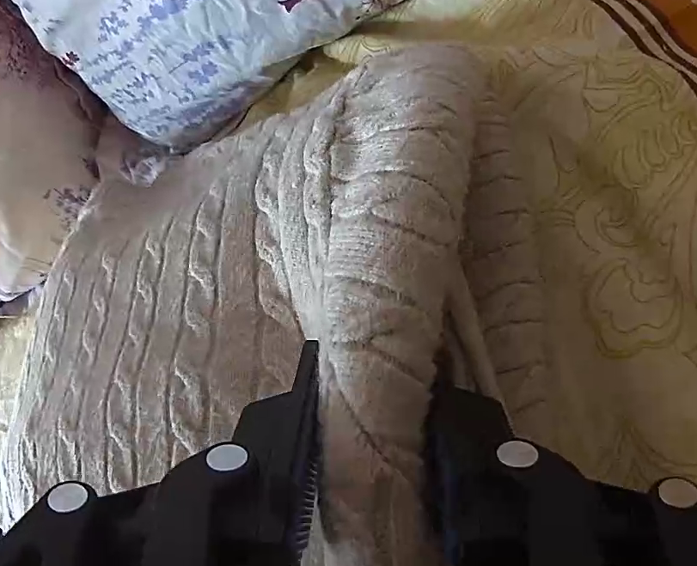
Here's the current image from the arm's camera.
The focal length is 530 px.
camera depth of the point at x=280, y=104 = 10.5 in
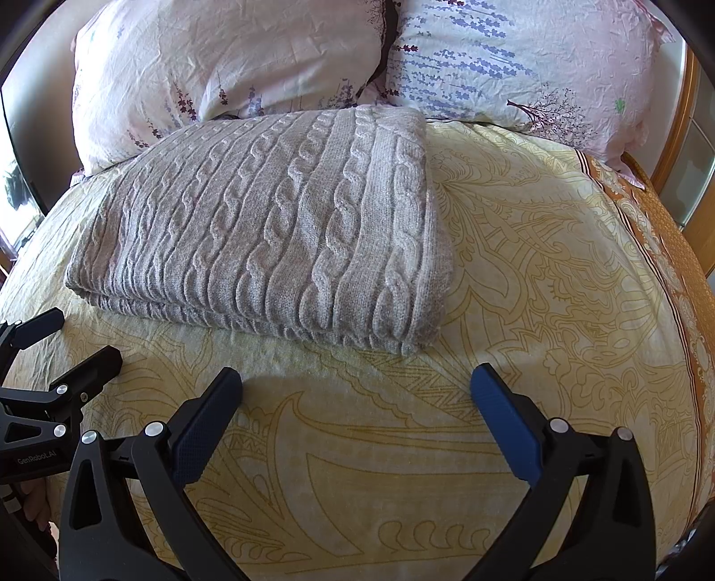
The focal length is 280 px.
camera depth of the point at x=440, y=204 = 7.3 in
